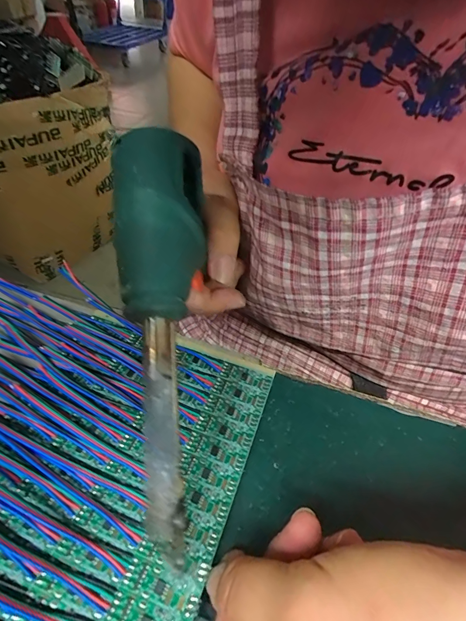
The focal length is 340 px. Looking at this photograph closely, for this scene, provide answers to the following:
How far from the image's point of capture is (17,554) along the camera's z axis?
0.146 m

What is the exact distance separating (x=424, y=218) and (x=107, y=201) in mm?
1393

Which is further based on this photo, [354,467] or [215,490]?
[354,467]

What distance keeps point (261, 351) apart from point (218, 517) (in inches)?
6.00

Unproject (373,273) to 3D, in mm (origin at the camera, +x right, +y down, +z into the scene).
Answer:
(77, -20, 187)

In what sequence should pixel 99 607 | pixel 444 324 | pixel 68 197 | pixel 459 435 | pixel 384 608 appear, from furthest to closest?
pixel 68 197 → pixel 459 435 → pixel 444 324 → pixel 99 607 → pixel 384 608

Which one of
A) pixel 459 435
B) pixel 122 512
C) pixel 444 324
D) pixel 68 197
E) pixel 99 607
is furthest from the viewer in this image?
pixel 68 197

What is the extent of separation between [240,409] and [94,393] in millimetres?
86

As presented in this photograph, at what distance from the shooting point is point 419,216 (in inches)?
6.07

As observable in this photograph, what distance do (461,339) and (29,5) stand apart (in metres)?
2.576

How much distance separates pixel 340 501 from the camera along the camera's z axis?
177mm

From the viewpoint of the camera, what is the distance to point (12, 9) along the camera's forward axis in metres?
1.603

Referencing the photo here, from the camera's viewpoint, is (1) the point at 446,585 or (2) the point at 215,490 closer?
(1) the point at 446,585

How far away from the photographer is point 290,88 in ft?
0.574

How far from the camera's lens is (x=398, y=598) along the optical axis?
0.287 feet

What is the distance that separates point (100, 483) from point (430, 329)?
0.629ft

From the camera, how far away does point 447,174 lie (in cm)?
15.3

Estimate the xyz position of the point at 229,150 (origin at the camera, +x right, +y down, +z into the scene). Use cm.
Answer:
(-0.2, -10.0, 21.3)

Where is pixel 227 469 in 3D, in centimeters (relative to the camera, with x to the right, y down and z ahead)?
(-0.3, 8.2, 17.7)

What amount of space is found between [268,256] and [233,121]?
8.5 centimetres

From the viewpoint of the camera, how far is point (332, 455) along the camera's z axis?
19.4 centimetres

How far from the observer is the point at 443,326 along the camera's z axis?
0.605 feet

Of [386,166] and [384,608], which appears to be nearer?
[384,608]
